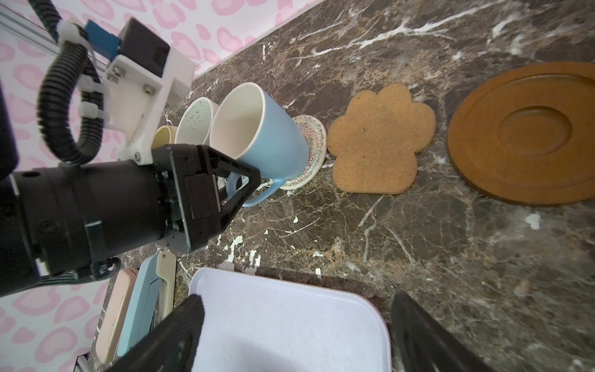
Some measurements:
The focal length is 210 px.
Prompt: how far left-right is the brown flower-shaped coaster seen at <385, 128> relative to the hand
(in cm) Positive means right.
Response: 10

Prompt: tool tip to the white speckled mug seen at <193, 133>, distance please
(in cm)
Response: 31

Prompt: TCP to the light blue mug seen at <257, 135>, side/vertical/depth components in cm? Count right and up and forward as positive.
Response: -3, 4, 13

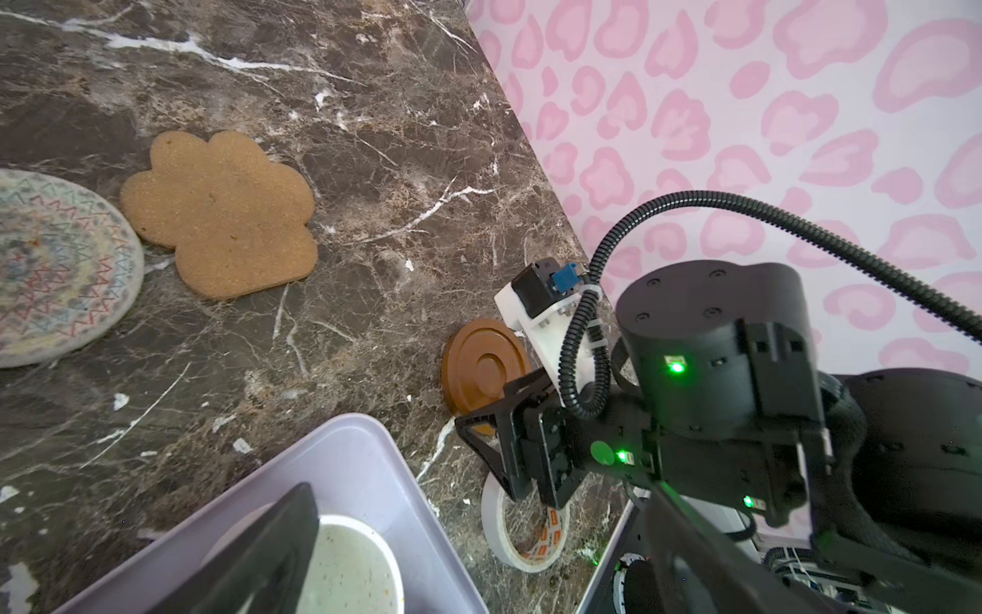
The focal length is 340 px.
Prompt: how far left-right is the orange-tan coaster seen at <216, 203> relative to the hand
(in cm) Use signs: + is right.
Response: -19

